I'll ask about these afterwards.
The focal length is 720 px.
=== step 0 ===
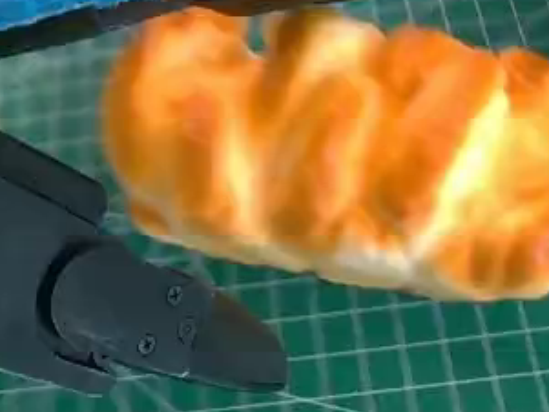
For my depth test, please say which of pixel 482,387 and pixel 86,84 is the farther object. I'd go with pixel 86,84.
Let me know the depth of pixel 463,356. It's roughly 16.6 centimetres from the lens.
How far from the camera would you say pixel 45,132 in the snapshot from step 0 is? Maybe 19.7 centimetres.
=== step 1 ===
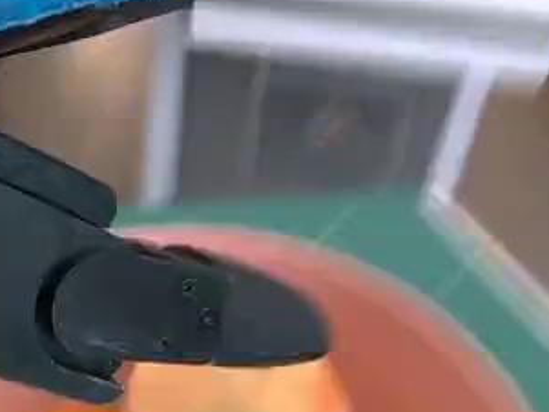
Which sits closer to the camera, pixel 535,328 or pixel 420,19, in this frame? Pixel 535,328 is the nearer one.
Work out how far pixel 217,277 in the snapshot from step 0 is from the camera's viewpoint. About 18.0 centimetres.
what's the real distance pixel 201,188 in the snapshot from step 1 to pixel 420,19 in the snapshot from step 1 ~56.5 centimetres
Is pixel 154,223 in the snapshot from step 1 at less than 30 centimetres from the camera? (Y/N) N
